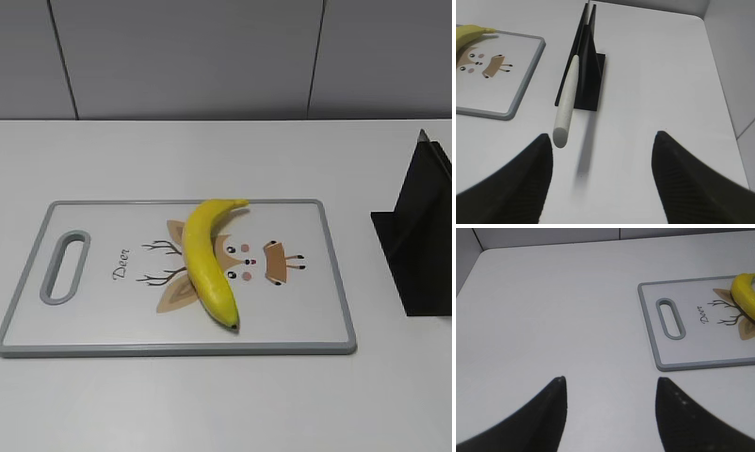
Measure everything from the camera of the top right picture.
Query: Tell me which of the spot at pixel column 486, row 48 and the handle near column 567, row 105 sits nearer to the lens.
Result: handle near column 567, row 105
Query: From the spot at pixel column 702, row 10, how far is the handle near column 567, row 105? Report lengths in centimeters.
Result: 54.4
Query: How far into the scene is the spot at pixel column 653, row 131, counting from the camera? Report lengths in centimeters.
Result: 40.8
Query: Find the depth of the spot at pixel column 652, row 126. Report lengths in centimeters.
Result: 41.4
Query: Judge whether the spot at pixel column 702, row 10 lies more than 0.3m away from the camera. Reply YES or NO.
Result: YES
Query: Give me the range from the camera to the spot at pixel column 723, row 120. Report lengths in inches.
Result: 17.2
